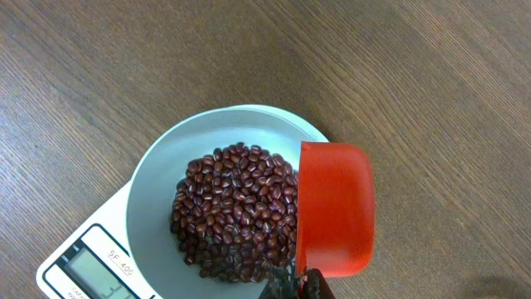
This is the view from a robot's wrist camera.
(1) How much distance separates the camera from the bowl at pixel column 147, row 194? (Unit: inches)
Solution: Around 7.0 in.
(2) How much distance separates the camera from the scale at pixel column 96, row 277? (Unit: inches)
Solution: Around 8.6 in.
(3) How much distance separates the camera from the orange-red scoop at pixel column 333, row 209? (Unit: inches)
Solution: Around 4.5 in.
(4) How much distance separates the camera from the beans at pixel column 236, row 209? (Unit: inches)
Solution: Around 8.1 in.
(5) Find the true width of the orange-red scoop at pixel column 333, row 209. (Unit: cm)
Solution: My estimate is 3.0 cm.
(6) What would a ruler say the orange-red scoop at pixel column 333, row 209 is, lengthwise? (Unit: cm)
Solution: Maybe 5.3 cm.
